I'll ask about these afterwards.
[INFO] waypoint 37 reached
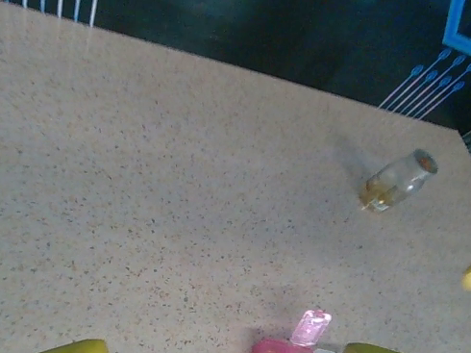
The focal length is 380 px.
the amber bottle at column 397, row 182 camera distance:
484mm
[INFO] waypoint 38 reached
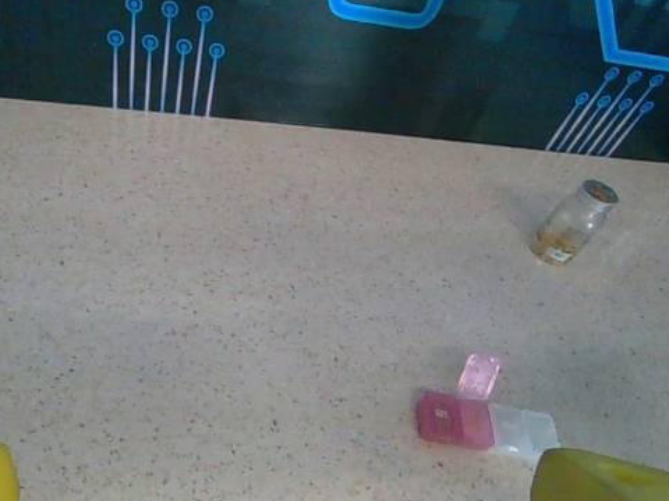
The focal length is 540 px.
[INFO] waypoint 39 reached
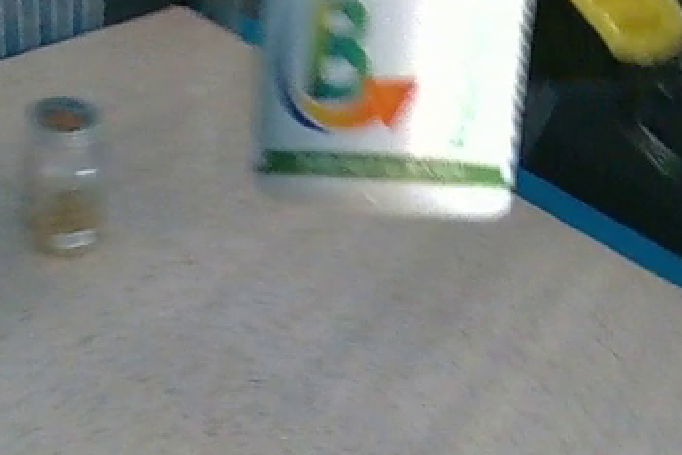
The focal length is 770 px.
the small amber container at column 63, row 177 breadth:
46mm
